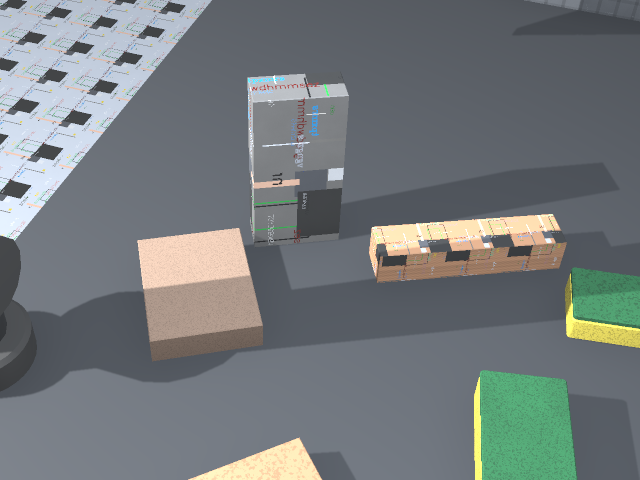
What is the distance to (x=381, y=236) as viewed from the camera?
34.28 inches

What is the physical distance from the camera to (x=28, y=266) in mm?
874

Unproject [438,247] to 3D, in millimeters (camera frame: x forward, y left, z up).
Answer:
(863, -113, -7)

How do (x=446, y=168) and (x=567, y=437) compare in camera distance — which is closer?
(x=567, y=437)

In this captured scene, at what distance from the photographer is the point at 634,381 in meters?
0.802

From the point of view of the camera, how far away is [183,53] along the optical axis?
1.159m

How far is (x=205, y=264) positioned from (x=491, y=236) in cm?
27.6

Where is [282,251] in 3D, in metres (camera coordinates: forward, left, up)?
(0.903, 0.037, -0.011)

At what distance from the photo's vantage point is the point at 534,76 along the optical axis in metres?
1.153

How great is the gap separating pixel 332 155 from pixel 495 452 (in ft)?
1.007

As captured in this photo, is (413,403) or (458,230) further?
(458,230)

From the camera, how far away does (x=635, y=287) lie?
2.762ft

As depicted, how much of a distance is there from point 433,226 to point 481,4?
1.719 feet

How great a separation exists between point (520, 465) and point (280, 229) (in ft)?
1.094

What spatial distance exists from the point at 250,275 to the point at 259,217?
0.223 feet

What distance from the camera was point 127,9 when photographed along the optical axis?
9.618 feet

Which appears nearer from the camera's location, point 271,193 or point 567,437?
point 567,437

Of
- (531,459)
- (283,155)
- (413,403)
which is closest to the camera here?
(531,459)

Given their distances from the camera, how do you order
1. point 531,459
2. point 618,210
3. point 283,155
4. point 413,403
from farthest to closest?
point 618,210 → point 283,155 → point 413,403 → point 531,459

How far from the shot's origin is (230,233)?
87.8cm

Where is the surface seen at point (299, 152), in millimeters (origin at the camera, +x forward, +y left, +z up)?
(832, 19, 80)

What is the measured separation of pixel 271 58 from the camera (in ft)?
3.801

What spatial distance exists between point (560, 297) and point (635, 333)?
0.270 feet
